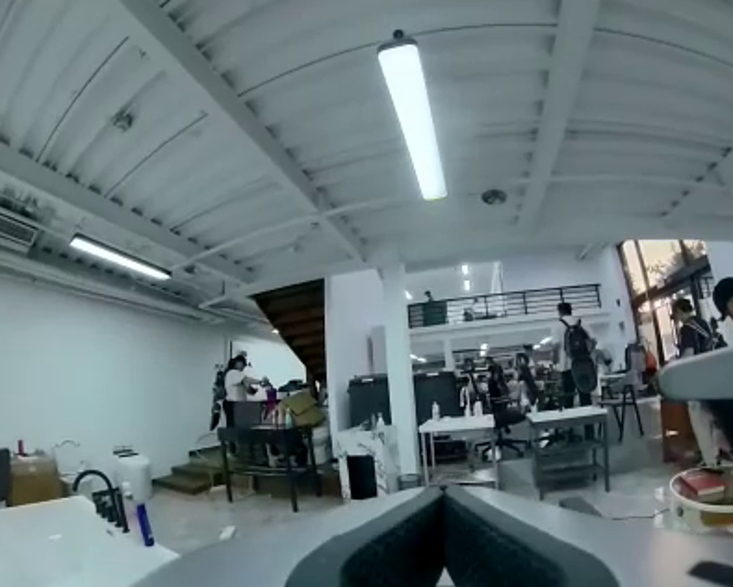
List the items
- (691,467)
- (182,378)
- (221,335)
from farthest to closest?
(221,335) → (182,378) → (691,467)

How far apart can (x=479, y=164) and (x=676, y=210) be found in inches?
101.68

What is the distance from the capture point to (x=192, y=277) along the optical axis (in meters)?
3.82

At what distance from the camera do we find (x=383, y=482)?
2.08 m

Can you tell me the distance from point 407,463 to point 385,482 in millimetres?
447

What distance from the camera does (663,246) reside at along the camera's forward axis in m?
4.34

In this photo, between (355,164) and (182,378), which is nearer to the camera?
(355,164)

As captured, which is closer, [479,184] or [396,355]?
[479,184]

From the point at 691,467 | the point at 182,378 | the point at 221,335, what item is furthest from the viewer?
the point at 221,335

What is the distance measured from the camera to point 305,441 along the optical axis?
9.811ft

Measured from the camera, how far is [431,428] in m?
2.31

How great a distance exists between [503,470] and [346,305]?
2854mm

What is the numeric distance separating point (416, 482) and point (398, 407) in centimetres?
77.5

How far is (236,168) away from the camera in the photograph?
221.5 centimetres

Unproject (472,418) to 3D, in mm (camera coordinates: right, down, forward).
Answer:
(998, 1211, 2377)

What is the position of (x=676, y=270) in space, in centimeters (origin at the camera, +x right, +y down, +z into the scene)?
(669.1, -97.2, 391.0)

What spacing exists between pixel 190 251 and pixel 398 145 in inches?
96.22

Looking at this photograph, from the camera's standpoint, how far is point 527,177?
209.7 cm

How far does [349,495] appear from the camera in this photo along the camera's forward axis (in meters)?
2.16

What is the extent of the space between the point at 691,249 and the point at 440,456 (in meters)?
6.72

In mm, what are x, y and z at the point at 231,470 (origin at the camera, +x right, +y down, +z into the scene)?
(-1671, 1913, 2792)

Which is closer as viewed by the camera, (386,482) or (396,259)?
(386,482)

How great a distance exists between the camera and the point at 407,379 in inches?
108.00
